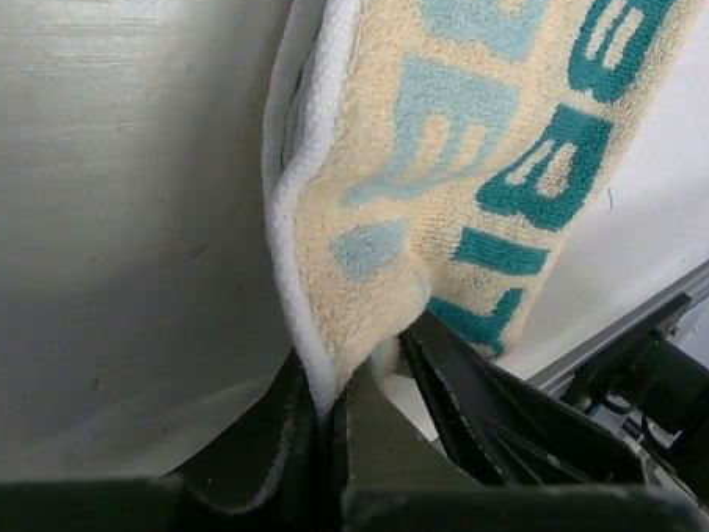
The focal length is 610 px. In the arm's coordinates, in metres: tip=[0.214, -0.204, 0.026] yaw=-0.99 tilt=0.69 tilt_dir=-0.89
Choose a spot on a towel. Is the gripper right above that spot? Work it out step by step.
Towel: pixel (490, 21)
Going straight down, the gripper lands at: (291, 300)
Offset right in the picture ≈ 0.048 m
Offset up in the picture ≈ 0.066 m
Picture right, in the arm's axes = (cos(yaw), sin(yaw)) = (cos(-0.99), sin(-0.99)) = (0.549, -0.836)
Picture up, in the arm's axes = (-sin(yaw), cos(yaw)) = (0.836, 0.549)
Move = offset right × picture right + offset up × picture up = 0.048 × (0.549, -0.836) + 0.066 × (0.836, 0.549) = (0.082, -0.004) m
New position = tip + move = (0.214, -0.204) + (0.082, -0.004) = (0.296, -0.208) m
Length of the move = √(0.082² + (-0.004)²) = 0.082 m
Lined up (within 0.02 m)? 0.082 ≥ 0.02, so no
